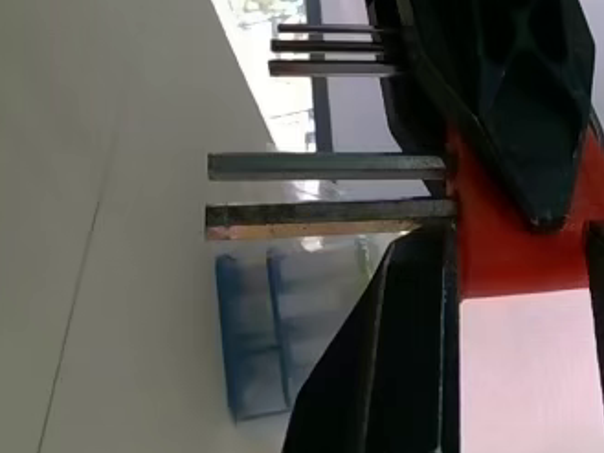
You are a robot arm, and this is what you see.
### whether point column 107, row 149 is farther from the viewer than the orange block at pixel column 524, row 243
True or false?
True.

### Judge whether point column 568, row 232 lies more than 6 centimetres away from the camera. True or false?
True.

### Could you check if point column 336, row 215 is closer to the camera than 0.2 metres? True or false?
True.

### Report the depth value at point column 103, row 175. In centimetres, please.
44.9 centimetres.

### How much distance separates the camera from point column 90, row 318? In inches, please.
15.5 inches.

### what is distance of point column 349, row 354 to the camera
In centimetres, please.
7.2 centimetres.

